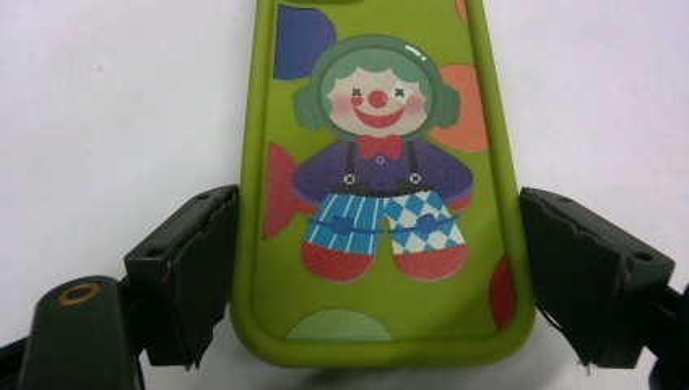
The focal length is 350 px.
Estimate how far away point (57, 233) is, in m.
0.117
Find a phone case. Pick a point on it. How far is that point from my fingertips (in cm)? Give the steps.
Where the fingertips would meet: at (374, 218), depth ~ 11.4 cm
Phone case: at (381, 267), depth ~ 8.2 cm
Forward = object depth - fingertip depth = 8.2 - 11.4 = -3.2 cm
Right of the fingertips ~ -0.1 cm
Down from the fingertips ~ 0.9 cm
Distance = sqrt(forward**2 + right**2 + down**2) = sqrt((-3.2)**2 + (-0.1)**2 + 0.9**2) = 3.3 cm
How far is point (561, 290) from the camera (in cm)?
7.2
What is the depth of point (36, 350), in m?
0.044
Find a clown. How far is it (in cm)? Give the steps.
Position in the image: (381, 176)
Edges: (311, 158), (454, 158)
Size in the image = 454 - 311 = 143 px
True size ~ 3.7 cm
Depth = focal length * true size / size in the image = 350 * 3.7 / 143 = 9.1 cm
